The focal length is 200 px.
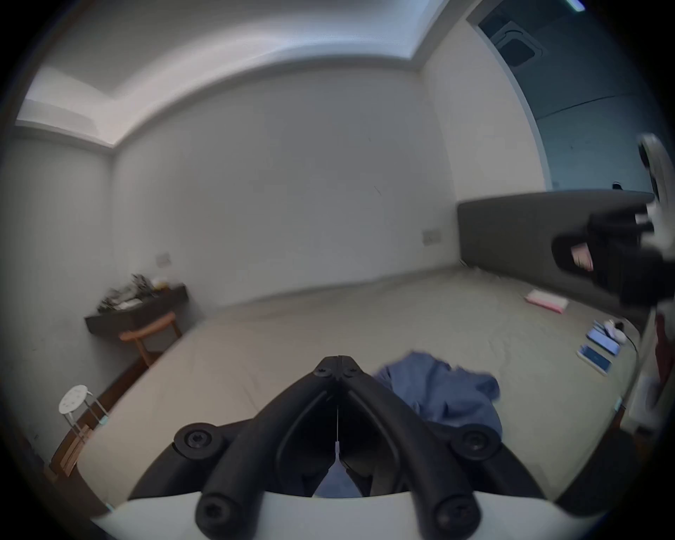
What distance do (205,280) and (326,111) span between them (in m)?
1.586

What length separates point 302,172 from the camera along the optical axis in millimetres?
1268

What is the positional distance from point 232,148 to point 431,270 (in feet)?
5.743

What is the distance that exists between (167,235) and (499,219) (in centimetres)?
241.6

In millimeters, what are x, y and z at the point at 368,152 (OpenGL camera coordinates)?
(226, 855, -1276)

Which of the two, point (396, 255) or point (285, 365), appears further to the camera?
point (396, 255)

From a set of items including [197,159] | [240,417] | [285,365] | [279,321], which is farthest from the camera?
[197,159]

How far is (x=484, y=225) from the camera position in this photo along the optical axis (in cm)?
110.0

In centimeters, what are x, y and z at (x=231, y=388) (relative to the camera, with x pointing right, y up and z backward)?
(-34.1, -38.0, -51.4)

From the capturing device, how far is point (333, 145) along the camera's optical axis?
4.088 ft

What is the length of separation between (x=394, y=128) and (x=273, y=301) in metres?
1.577

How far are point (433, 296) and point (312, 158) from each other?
1.185 meters

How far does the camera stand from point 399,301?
994mm

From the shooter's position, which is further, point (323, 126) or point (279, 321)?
point (323, 126)

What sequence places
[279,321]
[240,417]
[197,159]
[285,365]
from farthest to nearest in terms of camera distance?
[197,159]
[279,321]
[285,365]
[240,417]

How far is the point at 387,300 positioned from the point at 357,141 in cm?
112.8

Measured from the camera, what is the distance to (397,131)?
1256 mm

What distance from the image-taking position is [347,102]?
118.0 centimetres

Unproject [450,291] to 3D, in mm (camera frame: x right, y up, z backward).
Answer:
(608, -113, -970)

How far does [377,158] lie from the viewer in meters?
1.289

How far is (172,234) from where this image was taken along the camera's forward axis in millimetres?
1240

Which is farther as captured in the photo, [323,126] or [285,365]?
[323,126]

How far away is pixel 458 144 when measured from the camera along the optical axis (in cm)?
116.3
